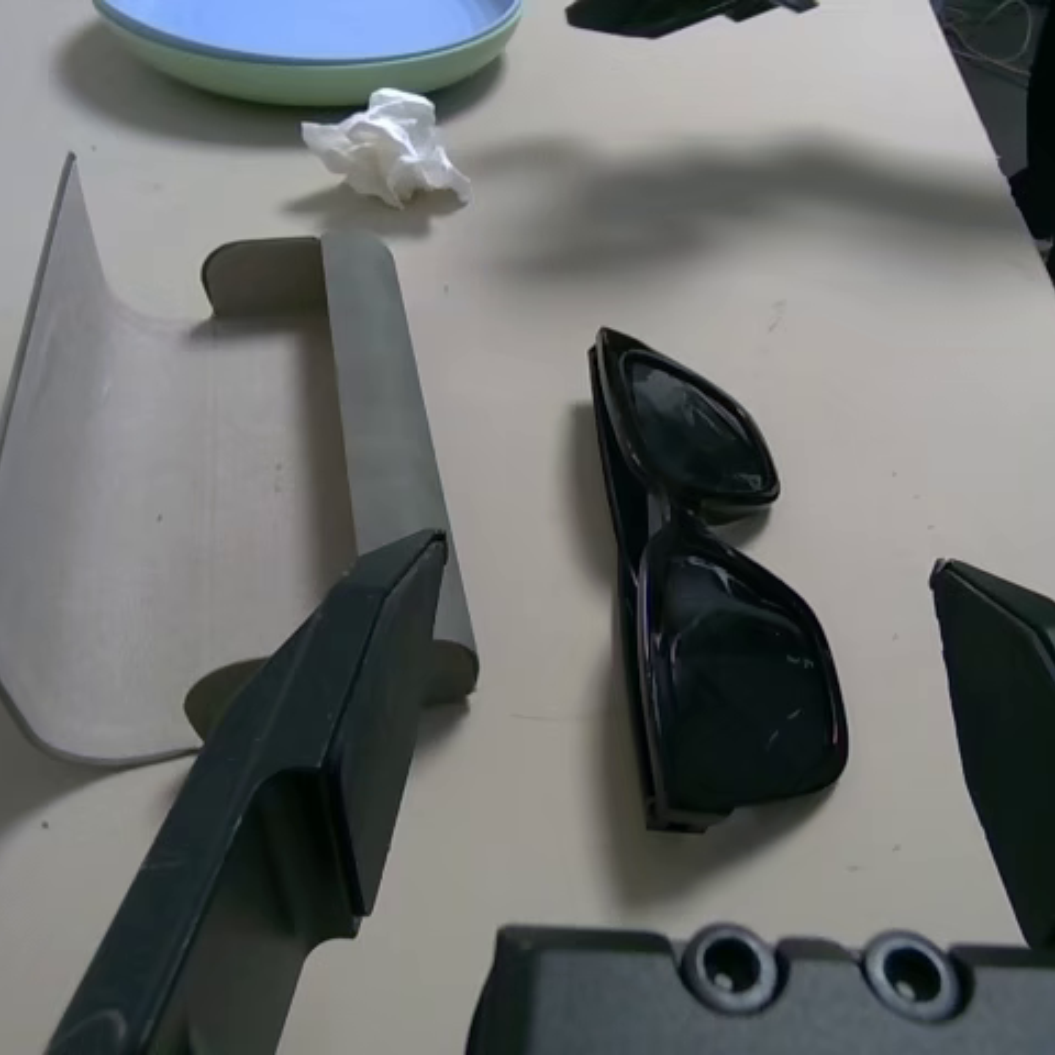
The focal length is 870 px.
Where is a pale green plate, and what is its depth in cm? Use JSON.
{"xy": [238, 73], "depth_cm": 34.3}
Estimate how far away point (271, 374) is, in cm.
25.8
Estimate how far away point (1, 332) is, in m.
0.262
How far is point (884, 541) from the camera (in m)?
0.237
